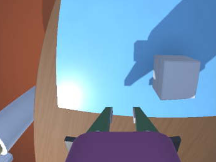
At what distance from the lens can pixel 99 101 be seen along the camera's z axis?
0.20 metres

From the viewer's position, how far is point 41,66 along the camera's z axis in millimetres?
191

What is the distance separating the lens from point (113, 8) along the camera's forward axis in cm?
15.7

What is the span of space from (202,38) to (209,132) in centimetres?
18.8

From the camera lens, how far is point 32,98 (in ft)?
1.35

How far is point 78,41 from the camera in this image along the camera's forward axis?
0.571ft

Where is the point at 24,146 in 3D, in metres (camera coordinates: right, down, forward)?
(-0.962, 0.756, 1.279)

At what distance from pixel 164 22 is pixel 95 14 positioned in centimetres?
8.9

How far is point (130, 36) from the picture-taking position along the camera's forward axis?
167 millimetres

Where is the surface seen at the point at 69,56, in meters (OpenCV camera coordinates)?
(-0.053, -0.032, 0.181)

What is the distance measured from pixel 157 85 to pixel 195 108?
0.10 m

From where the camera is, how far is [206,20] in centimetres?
14.9

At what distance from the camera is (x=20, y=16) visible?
839 millimetres

